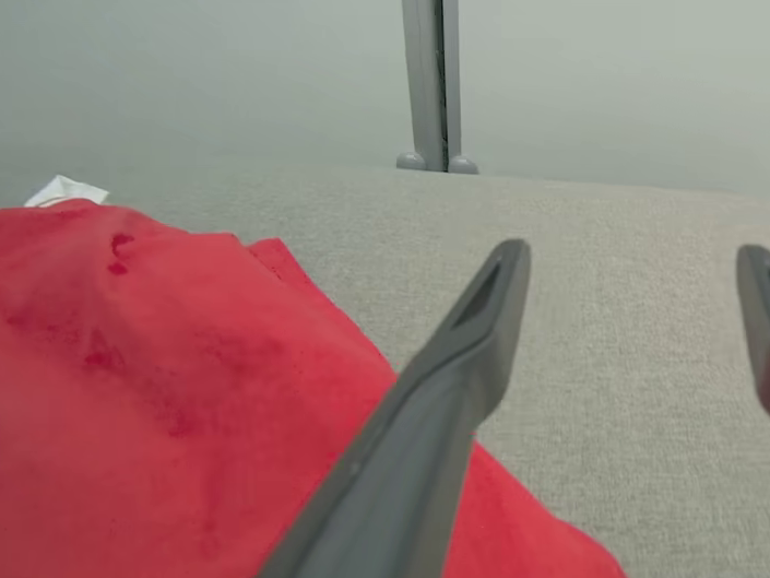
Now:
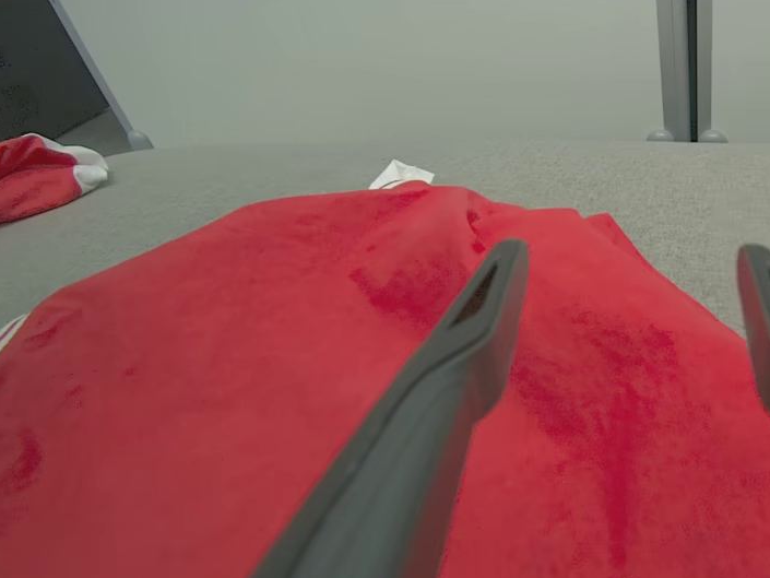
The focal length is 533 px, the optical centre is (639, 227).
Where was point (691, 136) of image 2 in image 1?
[443, 160]
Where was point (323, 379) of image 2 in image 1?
out of view
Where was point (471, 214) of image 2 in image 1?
[121, 237]
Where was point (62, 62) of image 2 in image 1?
out of view
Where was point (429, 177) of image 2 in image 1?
[101, 195]
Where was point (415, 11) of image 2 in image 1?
[130, 4]
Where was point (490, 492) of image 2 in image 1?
[101, 485]
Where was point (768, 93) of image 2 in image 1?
[513, 126]
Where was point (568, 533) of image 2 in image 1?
[170, 512]
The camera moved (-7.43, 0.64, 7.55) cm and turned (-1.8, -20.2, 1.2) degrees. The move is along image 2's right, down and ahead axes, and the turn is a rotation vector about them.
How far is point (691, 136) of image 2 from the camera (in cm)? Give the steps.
Same point in image 1: (443, 160)
Lens distortion: small
Without the rotation = (443, 160) rotated by (1.8, 20.2, -1.2) degrees = (637, 149)
Shift in x = 637 - 691 = -54 px
Pixels from centre = 637 - 639 = -2 px
Depth = (focal length * move right - pixels from centre * move ahead) / shift = (533 * (-7.43) - (-2) * 7.55) / (-54) = (-3960.19 - (-15.1)) / (-54) = -3945.09 / (-54) = 73.1 cm
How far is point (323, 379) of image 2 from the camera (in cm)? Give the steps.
Same point in image 1: out of view, so can't triangulate
Estimated depth: about 21.1 cm
